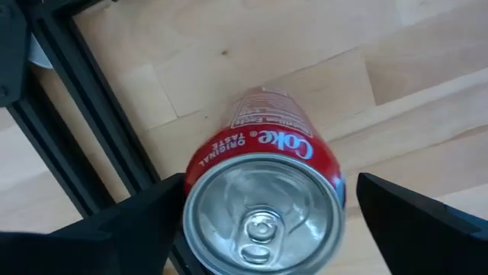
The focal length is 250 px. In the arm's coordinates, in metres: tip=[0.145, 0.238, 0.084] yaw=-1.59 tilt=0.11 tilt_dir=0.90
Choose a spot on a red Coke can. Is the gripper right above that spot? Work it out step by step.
Red Coke can: pixel (262, 206)
Going straight down, the gripper lands at: (268, 183)
Offset right in the picture: about -0.002 m
Offset up in the picture: about 0.005 m (measured in the arm's xy plane; from this camera angle, the point appears below the landing spot)
Picture right, in the arm's axes = (cos(yaw), sin(yaw)) = (cos(-1.59), sin(-1.59)) = (-0.019, -1.000)
Picture up, in the arm's axes = (-sin(yaw), cos(yaw)) = (1.000, -0.019)
Move = offset right * picture right + offset up * picture up = -0.002 * (-0.019, -1.000) + 0.005 * (1.000, -0.019) = (0.005, 0.002) m
Goal = tip + move = (0.145, 0.238) + (0.005, 0.002) = (0.150, 0.240) m
Distance to move = sqrt(0.005^2 + 0.002^2) = 0.005 m
Lined up (within 0.02 m)? 0.005 < 0.02, so yes
